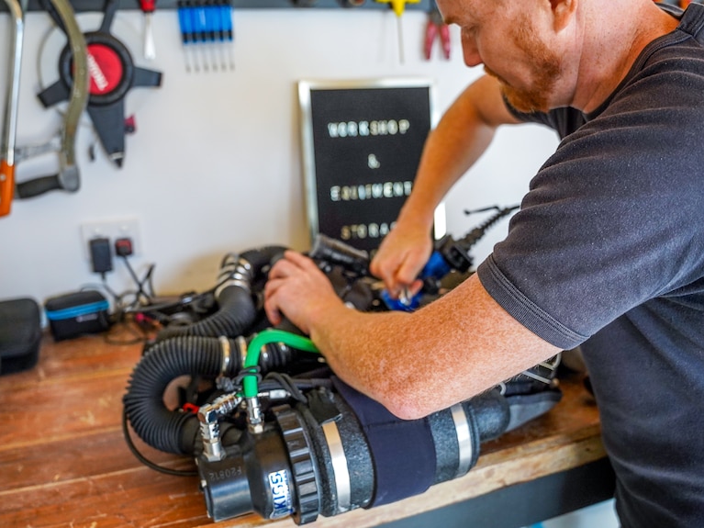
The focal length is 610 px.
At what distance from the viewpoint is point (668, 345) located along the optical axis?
0.69 meters

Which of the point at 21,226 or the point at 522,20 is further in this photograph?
the point at 21,226

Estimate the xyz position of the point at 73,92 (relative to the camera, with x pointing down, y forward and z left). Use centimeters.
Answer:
(-32, 112, 51)

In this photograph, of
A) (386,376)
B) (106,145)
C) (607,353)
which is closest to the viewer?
(386,376)

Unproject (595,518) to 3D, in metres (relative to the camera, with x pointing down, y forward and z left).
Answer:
(0.43, 1.06, -0.41)

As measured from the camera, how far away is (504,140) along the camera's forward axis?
150 centimetres

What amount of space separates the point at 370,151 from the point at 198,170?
38 cm

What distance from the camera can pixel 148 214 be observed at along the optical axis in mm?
1284

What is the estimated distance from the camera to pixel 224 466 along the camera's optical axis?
0.64 m

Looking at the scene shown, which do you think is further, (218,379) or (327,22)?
(327,22)

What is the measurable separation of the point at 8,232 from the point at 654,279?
1.15m

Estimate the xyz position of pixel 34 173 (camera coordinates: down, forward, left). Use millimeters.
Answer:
(-176, 1174, 616)

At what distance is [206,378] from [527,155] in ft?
3.36

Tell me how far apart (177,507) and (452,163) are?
2.41 ft

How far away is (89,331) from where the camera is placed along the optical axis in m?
1.19

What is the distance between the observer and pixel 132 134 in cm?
123

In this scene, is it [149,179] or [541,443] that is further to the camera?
[149,179]

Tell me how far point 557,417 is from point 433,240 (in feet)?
1.35

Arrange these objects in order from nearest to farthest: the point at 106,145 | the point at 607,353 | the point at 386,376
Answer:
the point at 386,376, the point at 607,353, the point at 106,145

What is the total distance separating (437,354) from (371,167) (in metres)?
0.86

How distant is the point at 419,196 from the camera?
113 centimetres

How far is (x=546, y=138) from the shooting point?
1501 mm

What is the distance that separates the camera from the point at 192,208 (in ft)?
4.32
